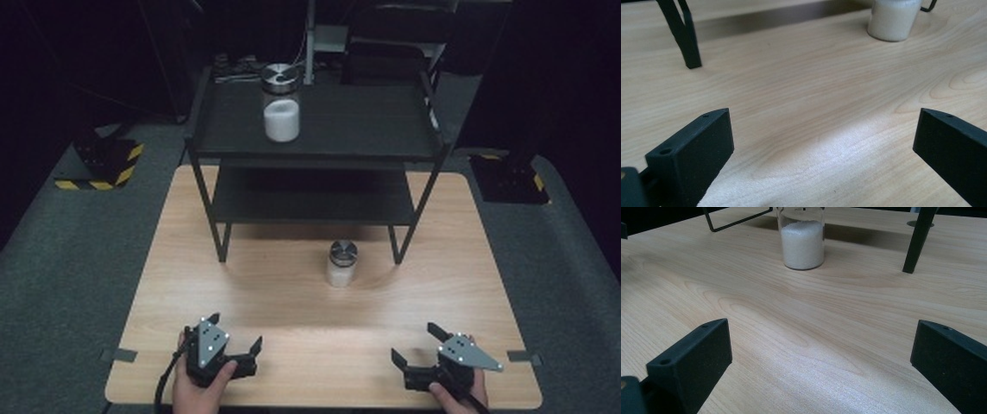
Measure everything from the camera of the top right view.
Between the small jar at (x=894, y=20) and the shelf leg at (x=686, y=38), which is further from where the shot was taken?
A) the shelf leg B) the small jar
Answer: B
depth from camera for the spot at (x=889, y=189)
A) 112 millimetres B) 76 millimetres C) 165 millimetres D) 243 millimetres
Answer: C
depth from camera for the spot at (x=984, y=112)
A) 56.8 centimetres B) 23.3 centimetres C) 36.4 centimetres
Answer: B
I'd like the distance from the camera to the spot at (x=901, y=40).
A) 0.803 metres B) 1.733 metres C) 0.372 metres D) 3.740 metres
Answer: C
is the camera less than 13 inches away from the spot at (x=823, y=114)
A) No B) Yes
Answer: B
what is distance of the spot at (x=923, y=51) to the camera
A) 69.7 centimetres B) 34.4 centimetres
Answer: B
